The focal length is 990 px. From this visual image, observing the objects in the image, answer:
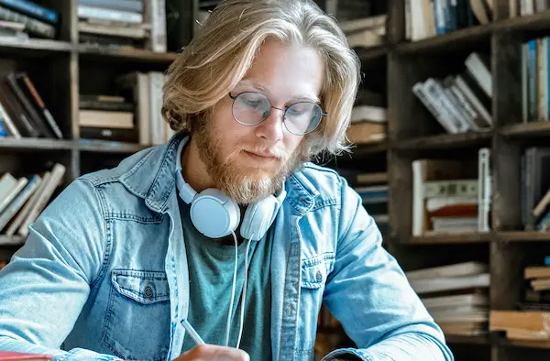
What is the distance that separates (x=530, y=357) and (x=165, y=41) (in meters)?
1.84

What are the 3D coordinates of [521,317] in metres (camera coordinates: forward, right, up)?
(3.32, 0.81, -0.45)

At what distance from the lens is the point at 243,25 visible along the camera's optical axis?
1854 mm

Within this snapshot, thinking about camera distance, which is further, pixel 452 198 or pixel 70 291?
pixel 452 198

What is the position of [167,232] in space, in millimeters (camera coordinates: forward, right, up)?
(1833, -199, -96)

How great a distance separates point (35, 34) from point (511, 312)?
2.02 metres

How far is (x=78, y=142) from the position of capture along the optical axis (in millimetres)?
3698

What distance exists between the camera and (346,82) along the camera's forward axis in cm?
203

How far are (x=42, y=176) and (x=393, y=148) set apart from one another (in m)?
1.35

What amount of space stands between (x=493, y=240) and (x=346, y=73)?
62.1 inches

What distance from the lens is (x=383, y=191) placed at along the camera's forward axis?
392cm

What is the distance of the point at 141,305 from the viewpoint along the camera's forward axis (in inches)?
70.0

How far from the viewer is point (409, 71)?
3.88m

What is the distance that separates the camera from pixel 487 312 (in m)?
3.53

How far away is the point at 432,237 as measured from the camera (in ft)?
12.1

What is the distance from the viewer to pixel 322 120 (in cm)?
202

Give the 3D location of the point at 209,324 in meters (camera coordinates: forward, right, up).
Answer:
(1.86, -0.12, -0.27)

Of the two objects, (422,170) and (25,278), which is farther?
(422,170)

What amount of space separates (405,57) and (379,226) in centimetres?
67

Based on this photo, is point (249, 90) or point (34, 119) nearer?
point (249, 90)

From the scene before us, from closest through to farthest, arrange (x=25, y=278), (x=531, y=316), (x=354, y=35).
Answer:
(x=25, y=278) → (x=531, y=316) → (x=354, y=35)

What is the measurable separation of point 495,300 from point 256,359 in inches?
68.6

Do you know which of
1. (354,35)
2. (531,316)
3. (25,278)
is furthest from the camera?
(354,35)
